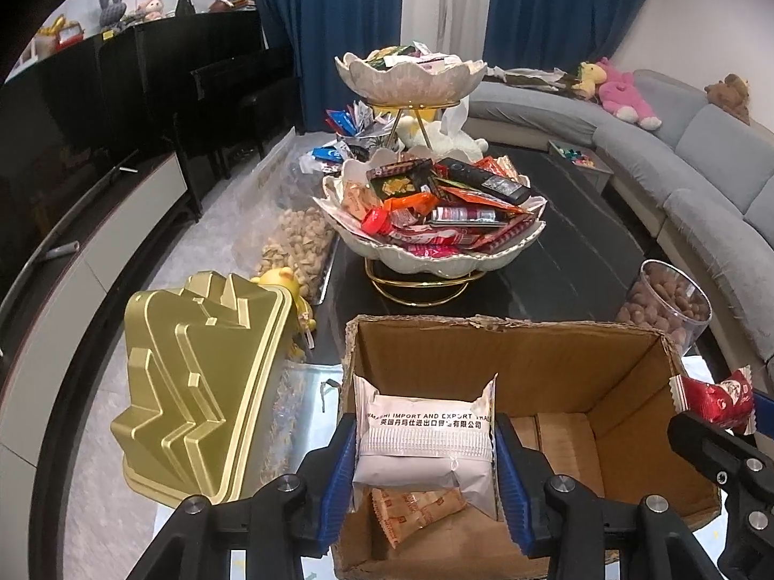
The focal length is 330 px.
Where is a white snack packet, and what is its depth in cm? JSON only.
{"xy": [415, 443], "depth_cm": 9.6}
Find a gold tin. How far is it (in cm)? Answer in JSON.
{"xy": [206, 344], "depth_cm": 18.6}
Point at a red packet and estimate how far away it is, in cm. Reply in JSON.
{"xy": [703, 400], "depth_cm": 9.5}
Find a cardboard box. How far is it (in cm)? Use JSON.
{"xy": [584, 390], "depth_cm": 27.1}
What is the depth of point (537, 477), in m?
0.08
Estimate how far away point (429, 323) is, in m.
0.20
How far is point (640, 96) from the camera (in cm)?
134.3
